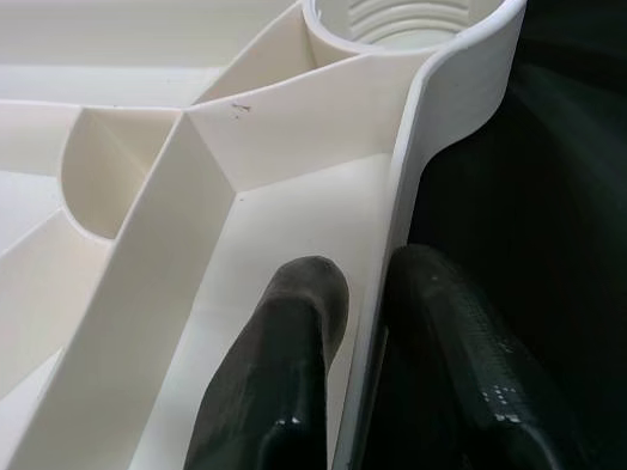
- The surface at x=254, y=152 vs the surface at x=612, y=202: how much deeper into the scene is the first? Reply in plain English.
- 3 cm, approximately.
- The surface at x=326, y=193 vs the surface at x=349, y=75: how much deeper into the scene is the first? Reply in plain English.
- 3 cm, approximately.
- The surface at x=294, y=184 vs the surface at x=437, y=58: how much deeper into the scene is the first? Reply in plain English.
- 4 cm, approximately.
- Distance of the surface at x=326, y=193 relative to the surface at x=612, y=202? Reply in plain English.
- Close to 8 cm.
- Range to the surface at x=312, y=177? Reply in plain English.
- I'd say 15 cm.
- how far is the surface at x=312, y=177 from the surface at x=437, y=58 in real life
Reply in plain English.
- roughly 6 cm
- I'd like to know the distance between the surface at x=349, y=75 and the surface at x=294, y=184. Reply in plain English.
- That's roughly 4 cm.
